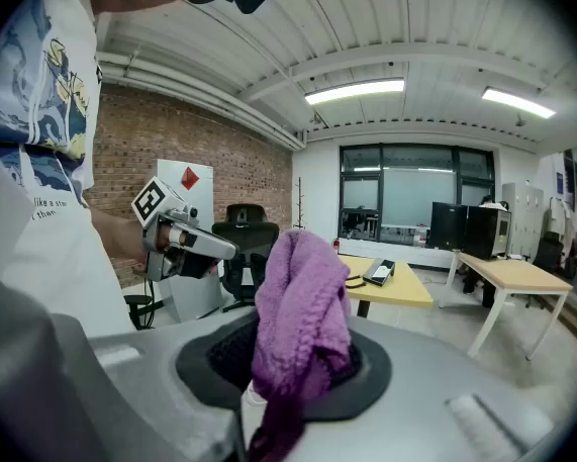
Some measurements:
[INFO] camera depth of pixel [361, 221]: 321 cm
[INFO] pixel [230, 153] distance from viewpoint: 206 cm
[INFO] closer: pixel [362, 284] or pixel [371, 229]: Pixel [362, 284]
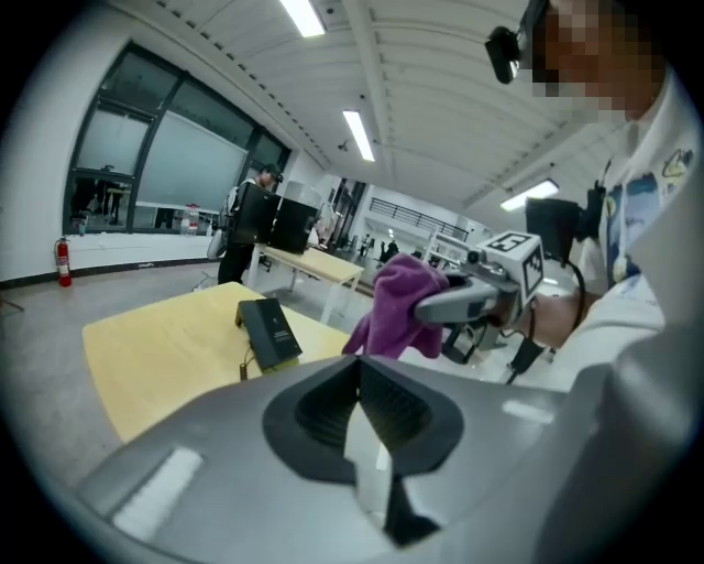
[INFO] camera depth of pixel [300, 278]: 305 cm
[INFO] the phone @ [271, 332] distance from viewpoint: 37 cm
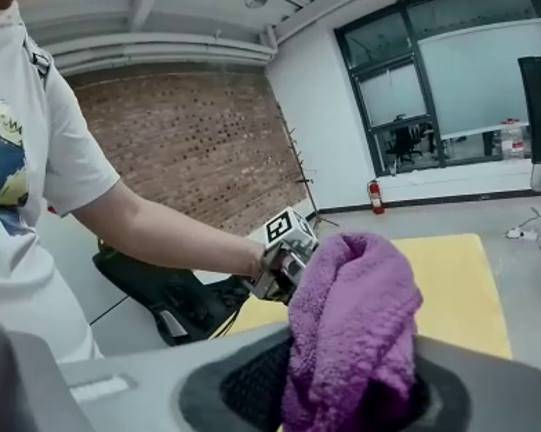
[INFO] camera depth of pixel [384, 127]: 229 cm
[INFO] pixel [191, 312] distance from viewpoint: 94 cm
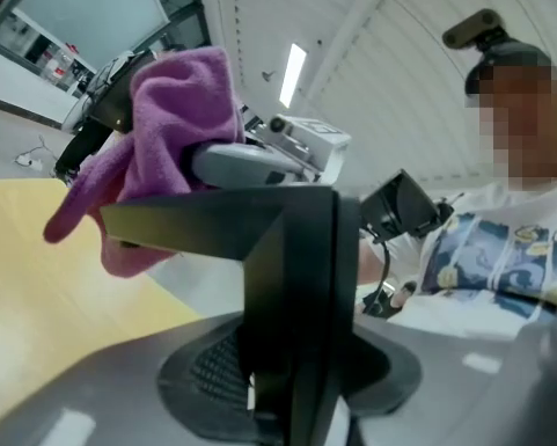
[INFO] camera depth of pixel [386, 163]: 223 cm
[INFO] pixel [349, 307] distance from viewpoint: 6 cm
